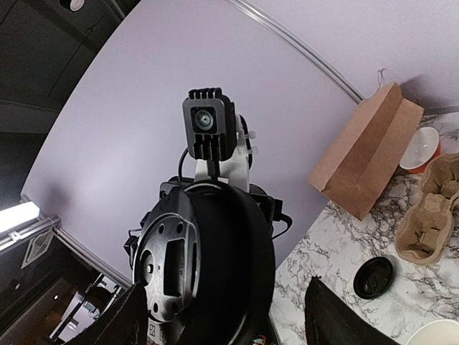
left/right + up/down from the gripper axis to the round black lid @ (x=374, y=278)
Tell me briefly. It's 29.6 cm to the right and 27.4 cm down.
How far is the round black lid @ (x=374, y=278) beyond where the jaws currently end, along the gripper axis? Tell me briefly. That'd be 19.6 cm.
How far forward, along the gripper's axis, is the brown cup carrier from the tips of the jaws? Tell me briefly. 19.0 cm forward.
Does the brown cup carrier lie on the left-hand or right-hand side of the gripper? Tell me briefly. Going by the photo, right.
